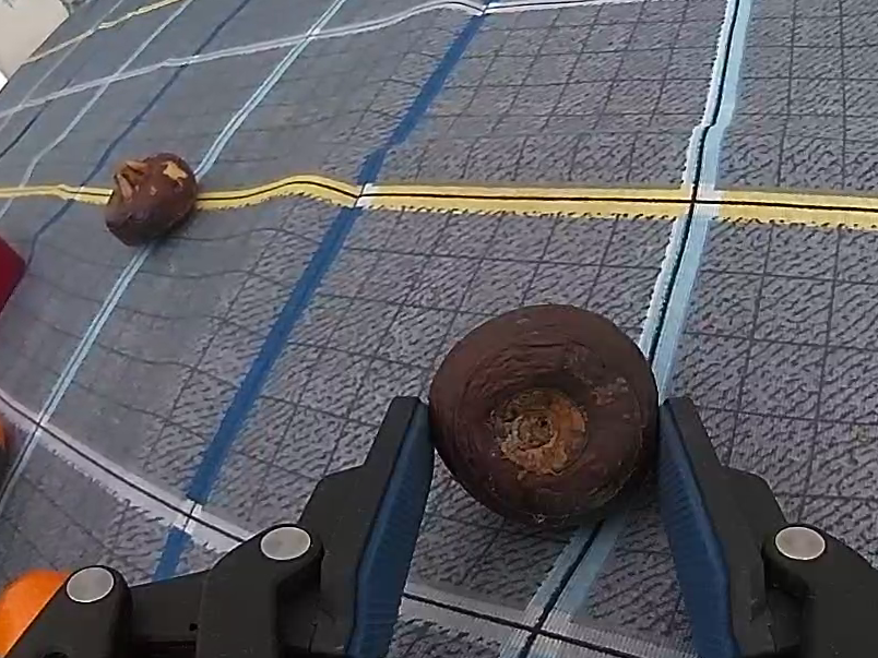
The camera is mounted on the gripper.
**Question:** How far off is the dark brown round fruit at (545, 404) from whoever took this picture? (Unit: mm)
**Answer:** ~111mm

**Question:** How far off is the orange fruit at (18, 606) from whoever took this picture? (Unit: mm)
**Answer:** ~105mm

**Question:** Width of the dark brown round fruit at (545, 404) please. (Unit: mm)
**Answer:** ~38mm

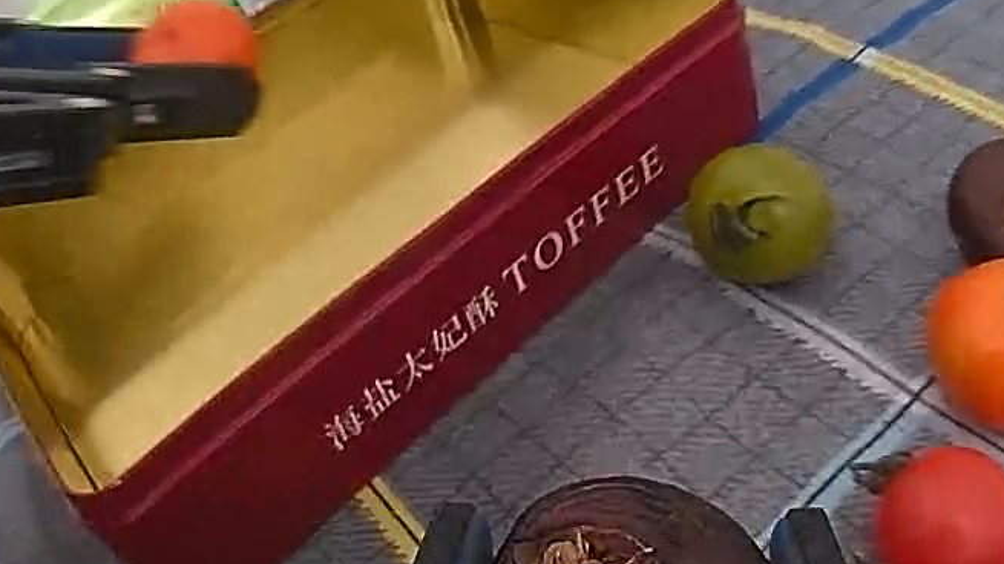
**Question:** How far off is the green fruit at (761, 210) from whoever took this picture? (Unit: mm)
**Answer:** ~234mm

**Question:** Width of the green fruit at (761, 210) please. (Unit: mm)
**Answer:** ~38mm

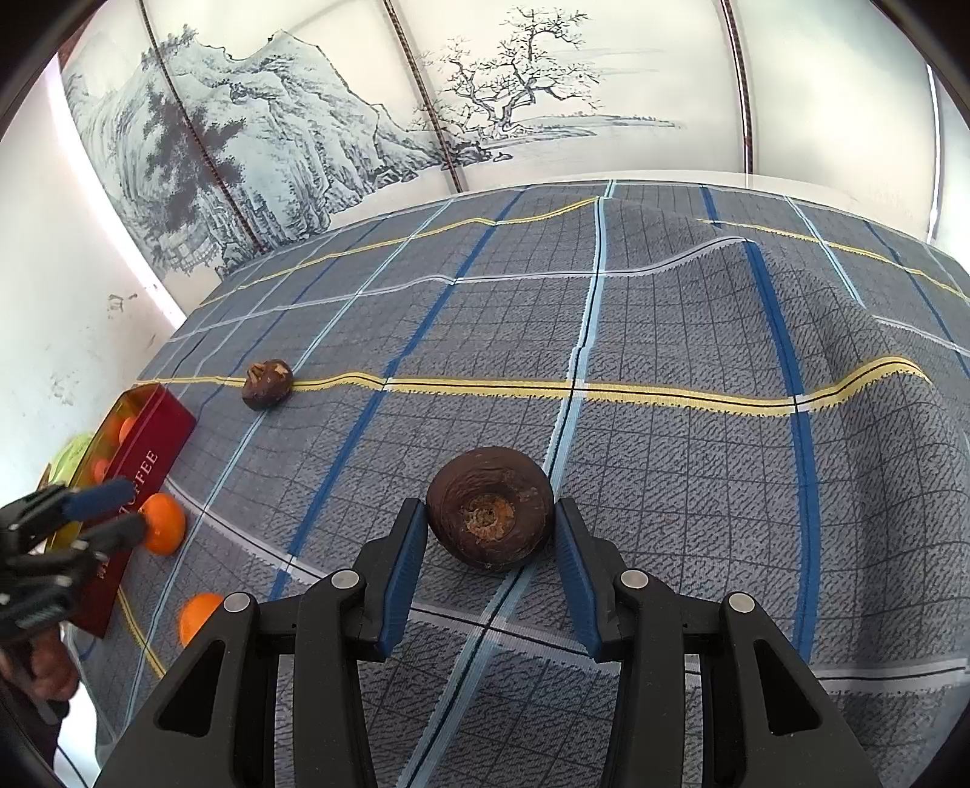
**Question:** How far off is the dark brown round fruit at (490, 502) from whoever took this picture? (Unit: mm)
**Answer:** ~113mm

